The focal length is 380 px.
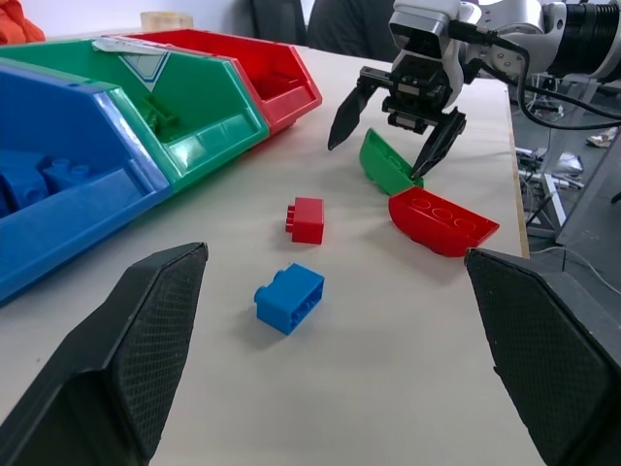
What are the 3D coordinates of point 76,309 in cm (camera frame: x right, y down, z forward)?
(-11.3, 3.6, 18.3)

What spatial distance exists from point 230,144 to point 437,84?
0.567 ft

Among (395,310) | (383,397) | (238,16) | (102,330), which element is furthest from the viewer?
(238,16)

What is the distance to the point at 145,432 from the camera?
65 mm

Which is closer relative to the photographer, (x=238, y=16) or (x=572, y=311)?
(x=572, y=311)

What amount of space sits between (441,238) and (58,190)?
0.233 metres

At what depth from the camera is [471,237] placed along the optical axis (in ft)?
0.762

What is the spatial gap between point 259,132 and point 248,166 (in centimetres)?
3.2

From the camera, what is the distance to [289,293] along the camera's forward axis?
7.09 inches

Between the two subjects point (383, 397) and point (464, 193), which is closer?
point (383, 397)

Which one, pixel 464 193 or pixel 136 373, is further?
pixel 464 193

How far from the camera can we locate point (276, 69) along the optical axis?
41.8 centimetres

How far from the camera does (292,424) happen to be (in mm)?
142

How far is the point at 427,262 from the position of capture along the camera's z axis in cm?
23.5

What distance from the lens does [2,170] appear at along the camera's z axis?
0.215 metres

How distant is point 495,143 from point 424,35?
8.19 inches

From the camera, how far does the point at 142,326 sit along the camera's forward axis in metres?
0.064

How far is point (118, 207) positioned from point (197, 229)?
0.057m

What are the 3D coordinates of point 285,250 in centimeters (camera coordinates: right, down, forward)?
(-1.4, 1.0, 23.4)

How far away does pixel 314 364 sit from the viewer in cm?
16.6

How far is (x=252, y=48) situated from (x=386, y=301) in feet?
1.127

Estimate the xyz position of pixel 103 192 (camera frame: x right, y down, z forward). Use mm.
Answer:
(-105, -22, 193)

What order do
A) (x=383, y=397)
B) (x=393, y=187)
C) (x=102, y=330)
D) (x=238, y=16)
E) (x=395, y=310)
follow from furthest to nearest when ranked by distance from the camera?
(x=238, y=16), (x=393, y=187), (x=395, y=310), (x=383, y=397), (x=102, y=330)
